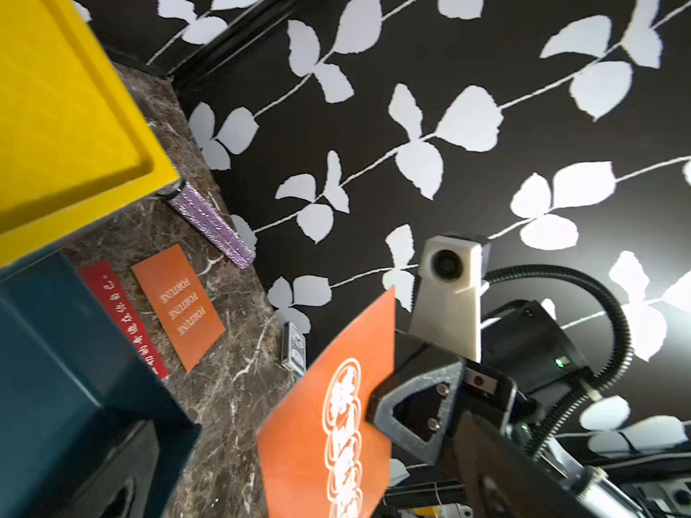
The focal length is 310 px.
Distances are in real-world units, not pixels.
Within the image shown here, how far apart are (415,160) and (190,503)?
0.59m

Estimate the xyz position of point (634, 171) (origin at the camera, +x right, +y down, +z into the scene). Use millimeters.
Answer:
(464, -135, 579)

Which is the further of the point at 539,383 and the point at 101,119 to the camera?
the point at 539,383

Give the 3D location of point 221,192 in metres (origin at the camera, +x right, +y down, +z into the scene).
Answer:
(-0.281, -0.142, 0.668)

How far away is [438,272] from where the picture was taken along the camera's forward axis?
0.705 feet

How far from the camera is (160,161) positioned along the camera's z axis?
12.2 centimetres

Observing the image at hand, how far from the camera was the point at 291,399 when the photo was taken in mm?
103

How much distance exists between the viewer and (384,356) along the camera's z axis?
0.520 feet

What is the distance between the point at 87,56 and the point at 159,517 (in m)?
0.21

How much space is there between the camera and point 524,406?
27.0 cm

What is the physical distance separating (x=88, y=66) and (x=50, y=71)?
0.057 feet

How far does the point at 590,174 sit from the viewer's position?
1.926 ft

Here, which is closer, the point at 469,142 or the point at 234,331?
the point at 234,331

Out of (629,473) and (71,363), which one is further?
(629,473)

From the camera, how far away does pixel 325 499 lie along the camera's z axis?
0.440ft

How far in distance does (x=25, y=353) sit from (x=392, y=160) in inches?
22.81

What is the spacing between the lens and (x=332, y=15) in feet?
1.84

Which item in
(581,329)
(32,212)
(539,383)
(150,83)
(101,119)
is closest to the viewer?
(32,212)

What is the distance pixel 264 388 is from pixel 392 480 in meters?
0.49

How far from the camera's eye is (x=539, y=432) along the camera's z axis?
0.27 metres

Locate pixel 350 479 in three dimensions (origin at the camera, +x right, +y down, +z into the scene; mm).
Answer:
(1, 98, 151)

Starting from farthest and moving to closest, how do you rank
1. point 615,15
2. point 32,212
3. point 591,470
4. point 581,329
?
point 581,329, point 615,15, point 591,470, point 32,212

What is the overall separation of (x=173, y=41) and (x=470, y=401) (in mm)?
659
